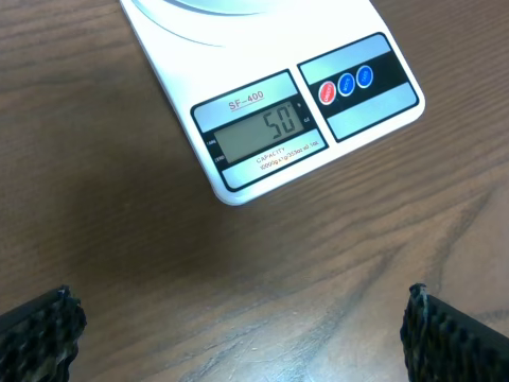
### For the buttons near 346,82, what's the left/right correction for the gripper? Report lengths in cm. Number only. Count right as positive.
6.4

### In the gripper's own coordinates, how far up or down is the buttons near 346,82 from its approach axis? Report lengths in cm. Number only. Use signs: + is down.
-3.9

